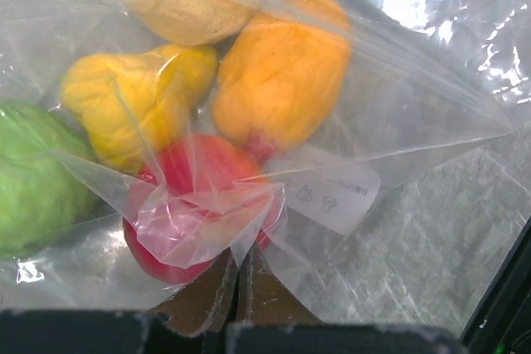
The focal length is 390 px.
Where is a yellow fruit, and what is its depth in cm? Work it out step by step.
Pixel: (138, 99)
Edge pixels: (87, 132), (189, 48)
Size in pixels = sqrt((189 - 87)^2 + (132 - 48)^2) = 132 px
Actual size ≈ 6.8 cm
Distance = focal length * actual size / size in pixels = 390 * 6.8 / 132 = 20.1 cm
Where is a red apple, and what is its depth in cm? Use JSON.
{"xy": [198, 193], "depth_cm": 17.6}
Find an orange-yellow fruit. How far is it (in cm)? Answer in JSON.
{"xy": [282, 73], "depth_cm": 19.3}
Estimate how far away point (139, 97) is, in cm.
18.6
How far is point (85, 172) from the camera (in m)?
0.189
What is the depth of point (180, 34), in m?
0.202
